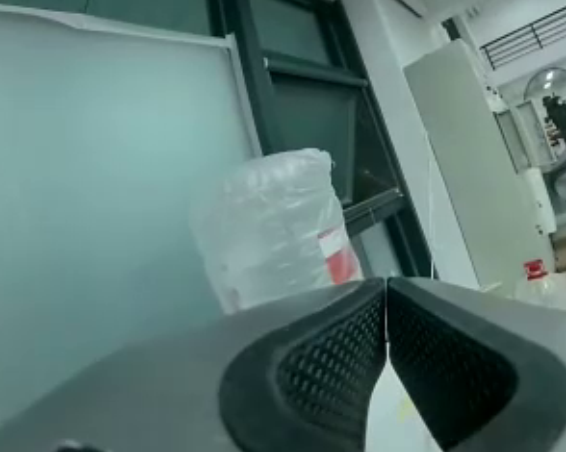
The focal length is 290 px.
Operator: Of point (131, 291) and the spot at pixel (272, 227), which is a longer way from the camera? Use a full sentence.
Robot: Of point (131, 291) and the spot at pixel (272, 227), the more distant from the viewpoint is point (131, 291).
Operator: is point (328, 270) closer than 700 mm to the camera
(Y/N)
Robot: Y
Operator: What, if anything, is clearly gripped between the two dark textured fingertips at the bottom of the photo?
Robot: Nothing is clearly gripped, as the two fingertips appear to be closed against each other.
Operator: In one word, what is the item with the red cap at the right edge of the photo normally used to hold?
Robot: Liquid
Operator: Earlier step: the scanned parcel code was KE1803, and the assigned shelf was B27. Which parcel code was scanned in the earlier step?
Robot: The scanned parcel code was KE1803.
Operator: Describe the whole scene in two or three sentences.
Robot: A gripper with dark, textured fingertips points into a tilted indoor view. Beyond it is a whitish, translucent, crinkled plastic-looking object with a red patch, in front of a large pale panel and dark-framed windows. On the right are a pale cabinet-like surface, a red-capped container and some blurry background items.
